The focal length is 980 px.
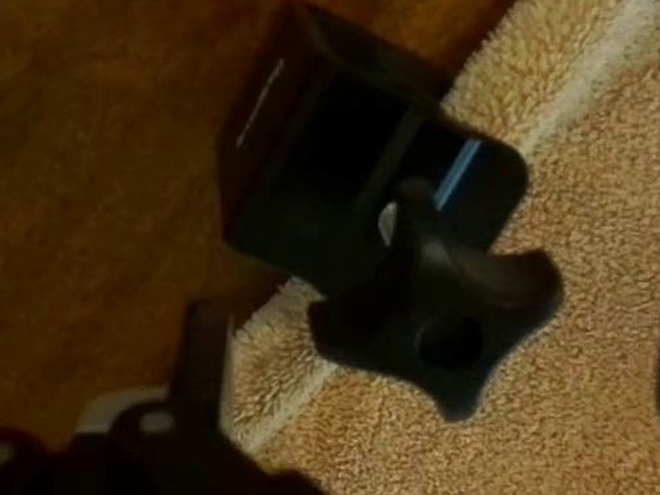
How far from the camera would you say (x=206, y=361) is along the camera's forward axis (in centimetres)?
13.6

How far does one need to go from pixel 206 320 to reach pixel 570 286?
173mm

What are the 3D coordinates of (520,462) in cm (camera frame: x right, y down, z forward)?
(6.2, 7.0, 32.5)

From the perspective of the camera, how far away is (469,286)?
5.93 inches

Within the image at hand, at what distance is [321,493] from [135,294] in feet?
0.637

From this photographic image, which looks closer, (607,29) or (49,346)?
(607,29)

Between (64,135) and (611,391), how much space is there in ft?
0.613

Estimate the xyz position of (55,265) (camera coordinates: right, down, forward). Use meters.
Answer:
(-0.079, 0.005, 0.278)

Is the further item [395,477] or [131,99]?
[395,477]

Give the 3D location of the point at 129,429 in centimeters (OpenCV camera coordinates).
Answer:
(-2.4, 2.2, 11.7)

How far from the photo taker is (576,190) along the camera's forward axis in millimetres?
284

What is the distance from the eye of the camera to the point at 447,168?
0.631ft

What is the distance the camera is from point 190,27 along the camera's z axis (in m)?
0.253

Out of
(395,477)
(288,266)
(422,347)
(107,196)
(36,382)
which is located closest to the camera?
(422,347)

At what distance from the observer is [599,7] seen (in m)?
0.252

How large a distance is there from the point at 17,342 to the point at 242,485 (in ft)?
0.671

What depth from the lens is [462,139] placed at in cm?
19.2

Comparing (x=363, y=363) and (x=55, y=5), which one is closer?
(x=363, y=363)

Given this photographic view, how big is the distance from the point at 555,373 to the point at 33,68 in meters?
0.181

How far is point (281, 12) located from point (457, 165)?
85 millimetres

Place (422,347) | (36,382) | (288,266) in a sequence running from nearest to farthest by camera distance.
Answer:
(422,347), (288,266), (36,382)

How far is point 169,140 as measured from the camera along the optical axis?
266 millimetres

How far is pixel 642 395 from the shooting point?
0.320 metres
